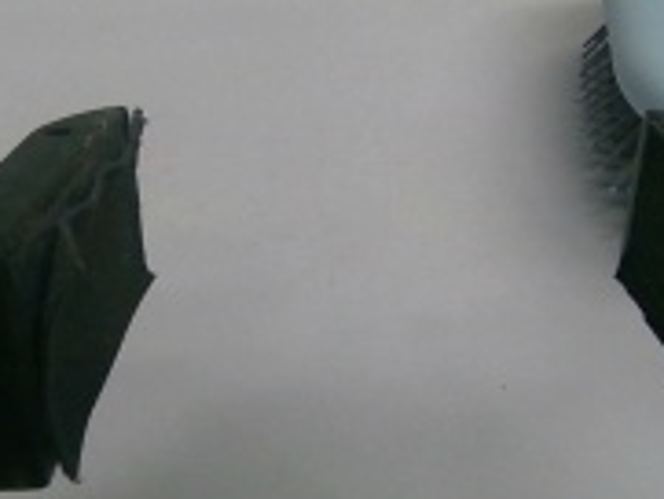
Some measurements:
Operator: How far does the camera sit from the point at (x=218, y=431)?
A: 0.236 m
B: 0.400 m
C: 0.140 m
Robot: C
Operator: what depth is the point at (x=236, y=20) at
A: 0.025 m
B: 0.106 m
C: 0.051 m
D: 0.219 m
Robot: D
Operator: Is the point at (x=475, y=188) set back farther from the camera than the point at (x=9, y=218)?
A: No
B: Yes
Robot: B
Operator: What's the distance from my viewpoint to the point at (x=577, y=379)?
A: 0.156 m
B: 0.340 m
C: 0.033 m
D: 0.072 m
Robot: A
Operator: What depth does the camera see the point at (x=192, y=71) at?
A: 0.121 m
B: 0.072 m
C: 0.202 m
Robot: C
Operator: How far is the point at (x=9, y=218) to the point at (x=218, y=431)?
A: 0.254 m
B: 0.135 m
C: 0.071 m
Robot: C
Operator: How far into the scene is the point at (x=236, y=482), counting from the camera?
A: 0.089 m
B: 0.134 m
Robot: B
